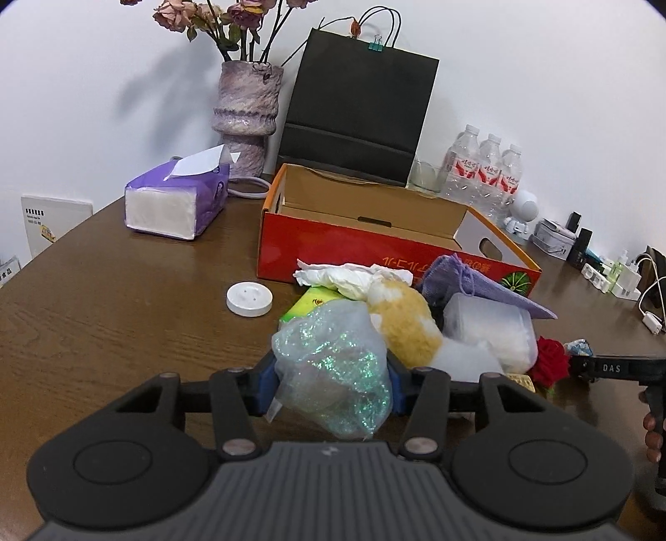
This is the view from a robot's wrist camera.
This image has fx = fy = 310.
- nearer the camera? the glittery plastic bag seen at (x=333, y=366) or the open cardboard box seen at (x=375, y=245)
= glittery plastic bag
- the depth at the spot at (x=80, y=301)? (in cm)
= 21.0
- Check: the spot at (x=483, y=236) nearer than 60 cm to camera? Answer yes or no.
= Yes.
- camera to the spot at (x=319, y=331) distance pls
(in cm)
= 12.8
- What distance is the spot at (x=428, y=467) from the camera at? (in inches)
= 2.0
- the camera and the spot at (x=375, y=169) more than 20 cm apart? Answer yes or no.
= Yes.
